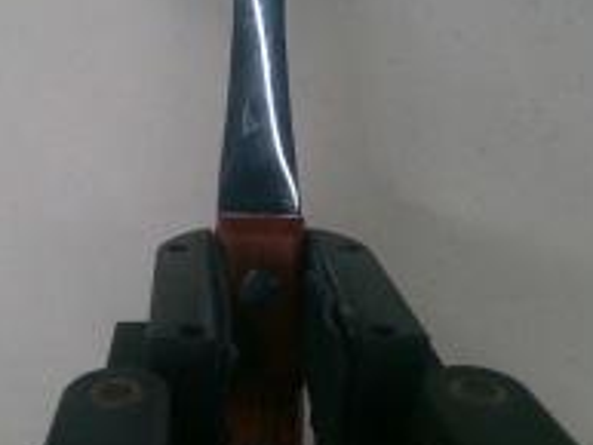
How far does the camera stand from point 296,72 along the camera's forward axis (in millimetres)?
133

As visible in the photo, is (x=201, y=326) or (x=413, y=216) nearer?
(x=201, y=326)

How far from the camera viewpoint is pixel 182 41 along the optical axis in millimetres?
136

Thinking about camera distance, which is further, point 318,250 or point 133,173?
point 133,173

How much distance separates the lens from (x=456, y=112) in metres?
0.130

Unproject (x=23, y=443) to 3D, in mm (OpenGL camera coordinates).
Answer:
(-64, -52, -148)

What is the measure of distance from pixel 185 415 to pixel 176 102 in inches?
3.13

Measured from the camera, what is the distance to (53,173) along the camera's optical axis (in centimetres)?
14.2

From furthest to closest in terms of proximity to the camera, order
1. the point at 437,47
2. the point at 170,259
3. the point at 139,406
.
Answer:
the point at 437,47
the point at 170,259
the point at 139,406

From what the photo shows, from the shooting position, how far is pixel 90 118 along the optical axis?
0.140 metres

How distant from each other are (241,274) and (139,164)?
0.053 meters

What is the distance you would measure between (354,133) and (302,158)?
0.011 metres

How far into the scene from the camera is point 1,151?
143 mm

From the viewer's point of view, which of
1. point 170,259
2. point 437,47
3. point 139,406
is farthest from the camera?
point 437,47

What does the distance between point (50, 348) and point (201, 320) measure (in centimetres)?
8.3

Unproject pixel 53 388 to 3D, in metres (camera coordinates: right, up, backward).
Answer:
(-0.055, -0.038, -0.145)

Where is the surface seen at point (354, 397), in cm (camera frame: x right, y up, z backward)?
(0.6, -2.0, -7.7)

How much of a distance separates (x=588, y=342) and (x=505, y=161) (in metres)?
0.036

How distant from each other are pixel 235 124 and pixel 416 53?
48 millimetres

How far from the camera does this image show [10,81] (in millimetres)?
141

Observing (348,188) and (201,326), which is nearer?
(201,326)

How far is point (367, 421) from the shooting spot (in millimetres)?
77

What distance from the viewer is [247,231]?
0.317 ft
